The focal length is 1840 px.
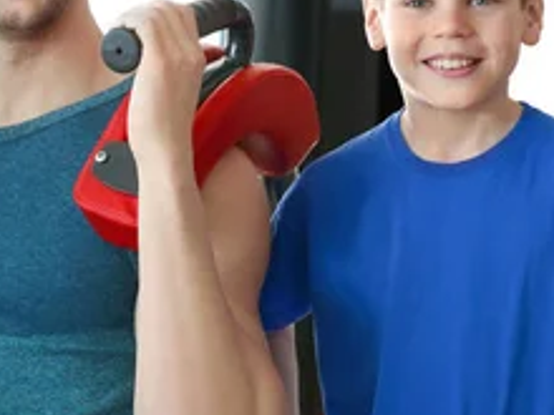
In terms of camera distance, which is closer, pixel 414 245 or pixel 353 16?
pixel 414 245

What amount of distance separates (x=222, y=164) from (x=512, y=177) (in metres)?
0.26

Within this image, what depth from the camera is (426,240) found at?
63.0 inches

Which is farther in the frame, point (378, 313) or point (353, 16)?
point (353, 16)

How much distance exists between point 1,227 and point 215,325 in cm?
29

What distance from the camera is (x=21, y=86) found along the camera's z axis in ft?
5.70

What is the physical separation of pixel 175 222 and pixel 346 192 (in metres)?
0.23

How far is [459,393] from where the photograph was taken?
1.58 m

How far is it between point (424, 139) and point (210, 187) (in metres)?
0.19

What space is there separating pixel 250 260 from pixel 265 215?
0.05 meters

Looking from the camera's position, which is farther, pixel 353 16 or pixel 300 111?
pixel 353 16

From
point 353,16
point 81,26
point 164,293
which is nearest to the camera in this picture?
point 164,293

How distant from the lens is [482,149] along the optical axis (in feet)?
5.33

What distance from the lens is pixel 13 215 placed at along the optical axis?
167 cm

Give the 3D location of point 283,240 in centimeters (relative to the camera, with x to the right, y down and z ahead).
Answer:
(1, 3, 169)

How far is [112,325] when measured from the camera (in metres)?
1.65

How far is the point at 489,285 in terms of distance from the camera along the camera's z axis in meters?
1.58

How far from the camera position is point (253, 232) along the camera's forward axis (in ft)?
5.41

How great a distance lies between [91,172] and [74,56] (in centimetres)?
22

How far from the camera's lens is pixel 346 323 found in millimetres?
1635

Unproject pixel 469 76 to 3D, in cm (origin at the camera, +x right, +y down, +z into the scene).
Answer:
(16, -11, 158)

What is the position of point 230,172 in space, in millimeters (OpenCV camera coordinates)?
(-42, -32, 1657)

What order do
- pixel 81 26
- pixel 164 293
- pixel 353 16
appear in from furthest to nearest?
pixel 353 16 > pixel 81 26 > pixel 164 293
